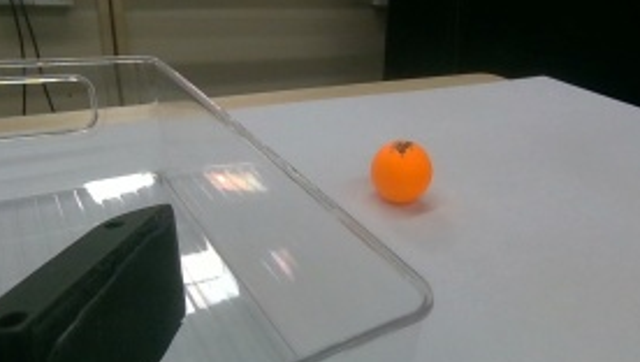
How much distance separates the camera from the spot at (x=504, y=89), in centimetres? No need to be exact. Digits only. 61
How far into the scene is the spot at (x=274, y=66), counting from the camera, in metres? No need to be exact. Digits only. 1.74
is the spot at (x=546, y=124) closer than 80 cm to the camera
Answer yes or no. yes
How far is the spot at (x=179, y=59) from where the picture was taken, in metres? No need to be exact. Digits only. 1.58
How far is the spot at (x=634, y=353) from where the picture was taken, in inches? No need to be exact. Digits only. 8
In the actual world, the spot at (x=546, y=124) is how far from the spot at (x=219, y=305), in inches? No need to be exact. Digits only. 16
